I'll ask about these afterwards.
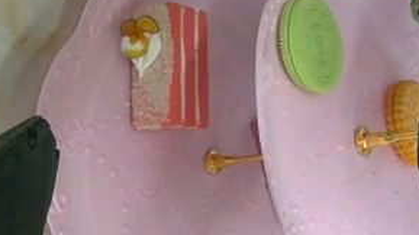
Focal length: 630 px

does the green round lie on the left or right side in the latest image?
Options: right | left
right
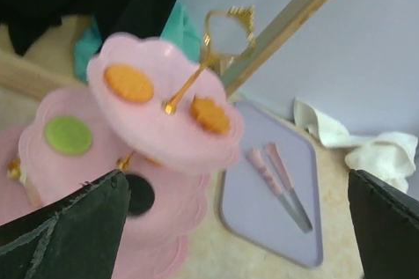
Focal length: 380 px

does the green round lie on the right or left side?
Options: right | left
left
